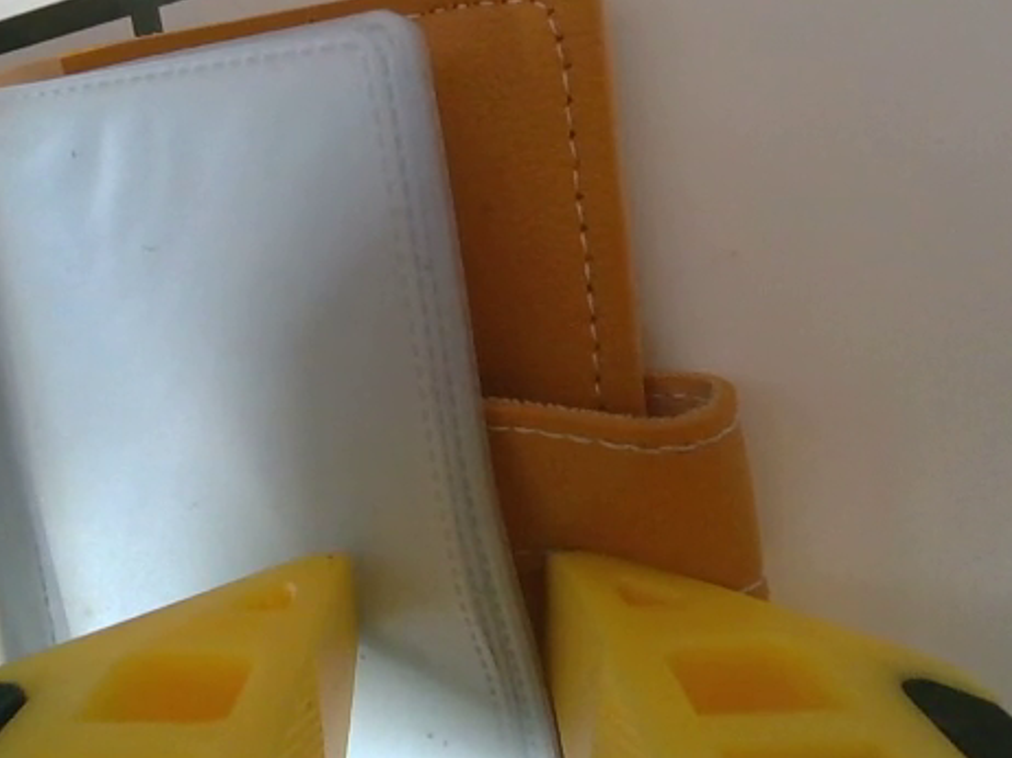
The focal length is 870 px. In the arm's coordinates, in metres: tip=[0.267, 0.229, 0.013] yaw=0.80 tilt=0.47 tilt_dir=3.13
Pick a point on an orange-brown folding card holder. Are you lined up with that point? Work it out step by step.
Orange-brown folding card holder: pixel (621, 463)
Where the gripper would land: (456, 595)
Offset right in the image ≈ 0.018 m
Offset up in the image ≈ 0.019 m
Image right, in the arm's axes = (cos(yaw), sin(yaw)) = (cos(0.80), sin(0.80)) = (0.697, 0.717)
Image up, in the arm's axes = (-sin(yaw), cos(yaw)) = (-0.717, 0.697)
Move = offset right × image right + offset up × image up = 0.018 × (0.697, 0.717) + 0.019 × (-0.717, 0.697) = (-0.001, 0.026) m
New position = tip + move = (0.267, 0.229) + (-0.001, 0.026) = (0.266, 0.255) m
Length of the move = √((-0.001)² + 0.026²) = 0.026 m
Lined up (within 0.02 m)? 0.026 ≥ 0.02, so no
